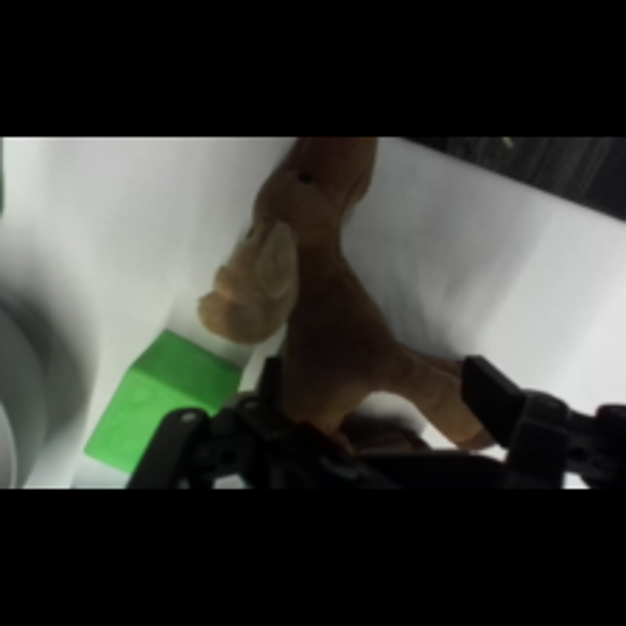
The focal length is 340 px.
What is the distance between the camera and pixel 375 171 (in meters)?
0.18

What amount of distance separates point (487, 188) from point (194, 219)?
0.16m

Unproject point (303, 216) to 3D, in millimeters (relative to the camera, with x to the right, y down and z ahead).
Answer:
(-4, -40, 133)

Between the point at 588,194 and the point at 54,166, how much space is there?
4.329 ft

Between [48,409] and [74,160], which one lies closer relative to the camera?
[74,160]

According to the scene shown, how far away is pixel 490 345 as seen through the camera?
0.709 ft

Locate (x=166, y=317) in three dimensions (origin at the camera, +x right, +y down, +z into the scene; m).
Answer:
(-0.086, 0.000, 0.196)

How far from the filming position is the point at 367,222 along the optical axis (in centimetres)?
18.9

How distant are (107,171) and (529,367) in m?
0.27

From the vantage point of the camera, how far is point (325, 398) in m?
0.16

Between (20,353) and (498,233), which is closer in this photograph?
(20,353)

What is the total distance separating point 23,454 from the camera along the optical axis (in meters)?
0.16

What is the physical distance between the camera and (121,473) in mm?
224

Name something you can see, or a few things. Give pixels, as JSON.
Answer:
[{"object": "deer", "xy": [336, 322]}]

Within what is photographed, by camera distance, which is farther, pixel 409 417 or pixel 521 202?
pixel 409 417

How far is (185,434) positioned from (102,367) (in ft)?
0.47

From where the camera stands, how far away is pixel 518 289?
0.676 feet

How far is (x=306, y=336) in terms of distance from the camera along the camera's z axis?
0.15m
